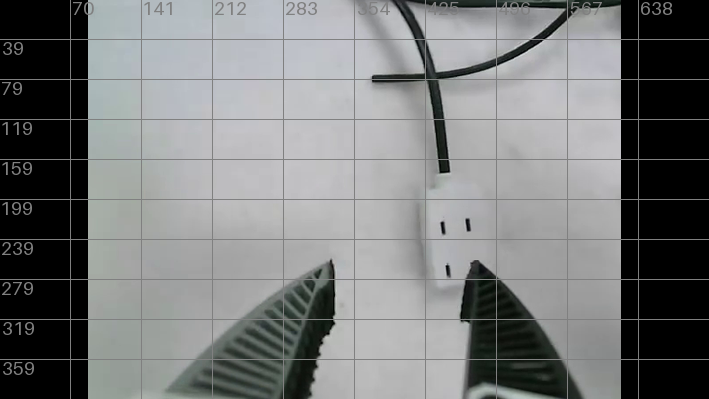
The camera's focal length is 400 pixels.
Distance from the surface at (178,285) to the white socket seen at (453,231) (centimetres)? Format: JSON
{"estimate_cm": 16.7}
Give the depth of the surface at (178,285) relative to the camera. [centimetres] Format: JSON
{"estimate_cm": 24.4}
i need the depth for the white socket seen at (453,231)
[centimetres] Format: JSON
{"estimate_cm": 20.9}
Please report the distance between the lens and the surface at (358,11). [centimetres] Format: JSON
{"estimate_cm": 20.1}
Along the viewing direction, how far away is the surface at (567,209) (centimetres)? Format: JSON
{"estimate_cm": 19.8}
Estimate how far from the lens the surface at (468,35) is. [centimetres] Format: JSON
{"estimate_cm": 19.4}
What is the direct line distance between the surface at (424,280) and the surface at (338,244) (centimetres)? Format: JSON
{"estimate_cm": 5.1}
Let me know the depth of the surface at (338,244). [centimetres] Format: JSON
{"estimate_cm": 22.2}
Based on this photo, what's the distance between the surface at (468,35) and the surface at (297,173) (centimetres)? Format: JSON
{"estimate_cm": 11.1}
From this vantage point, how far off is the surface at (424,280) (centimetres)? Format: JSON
{"estimate_cm": 21.6}
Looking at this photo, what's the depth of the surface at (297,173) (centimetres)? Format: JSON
{"estimate_cm": 22.0}
